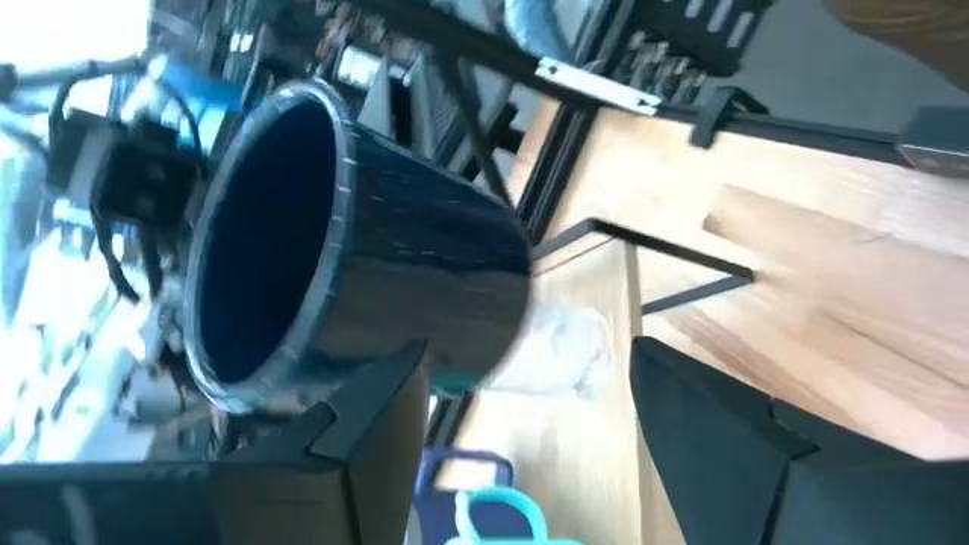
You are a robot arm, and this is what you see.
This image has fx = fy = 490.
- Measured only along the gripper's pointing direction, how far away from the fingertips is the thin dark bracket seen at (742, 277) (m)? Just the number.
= 0.297
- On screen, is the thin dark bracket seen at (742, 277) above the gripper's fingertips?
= yes
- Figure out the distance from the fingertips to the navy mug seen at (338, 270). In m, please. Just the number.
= 0.059
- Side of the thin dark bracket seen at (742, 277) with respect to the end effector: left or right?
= right
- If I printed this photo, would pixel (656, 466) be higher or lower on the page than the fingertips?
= lower
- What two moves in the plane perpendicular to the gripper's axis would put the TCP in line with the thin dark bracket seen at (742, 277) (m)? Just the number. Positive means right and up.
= (0.207, -0.087)
